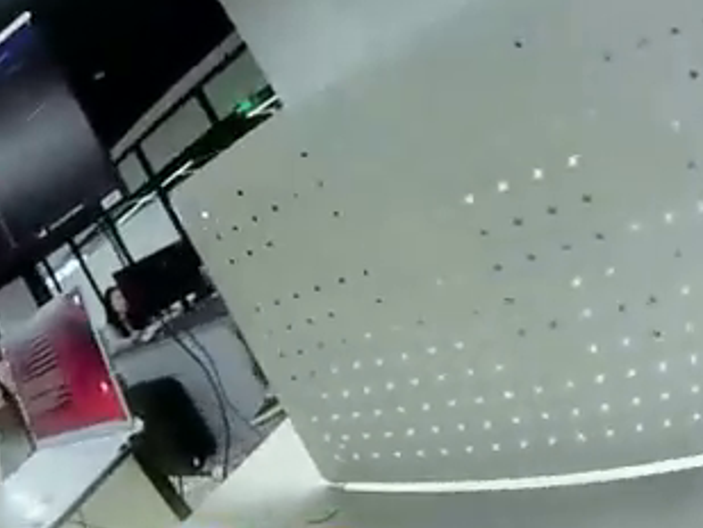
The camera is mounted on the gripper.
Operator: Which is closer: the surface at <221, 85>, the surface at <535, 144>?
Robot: surface at <535, 144>
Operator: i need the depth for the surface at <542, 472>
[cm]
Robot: 37.2
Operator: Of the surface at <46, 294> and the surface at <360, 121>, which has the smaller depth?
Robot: surface at <360, 121>
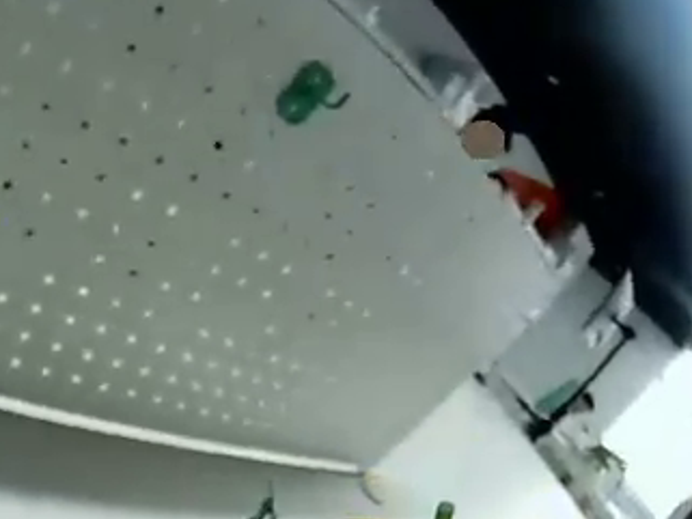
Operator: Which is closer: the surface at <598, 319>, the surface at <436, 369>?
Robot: surface at <436, 369>
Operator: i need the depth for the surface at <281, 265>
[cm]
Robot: 34.3
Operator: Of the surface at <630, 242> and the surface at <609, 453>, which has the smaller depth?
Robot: surface at <609, 453>
